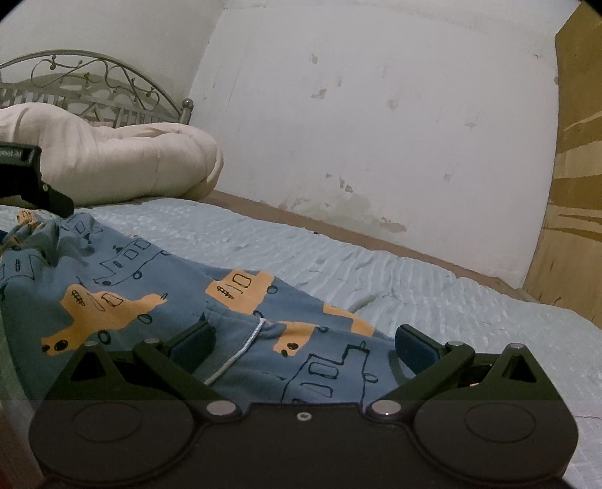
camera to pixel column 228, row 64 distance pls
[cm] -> About 153.0 centimetres.
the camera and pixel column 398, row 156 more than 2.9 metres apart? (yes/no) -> No.
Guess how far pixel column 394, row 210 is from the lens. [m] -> The depth is 1.382 metres.
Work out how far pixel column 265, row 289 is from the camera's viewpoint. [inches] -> 9.8 inches or so.
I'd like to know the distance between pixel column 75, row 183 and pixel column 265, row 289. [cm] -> They're about 43.1 centimetres apart.
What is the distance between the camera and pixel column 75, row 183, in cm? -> 36.9 centimetres.
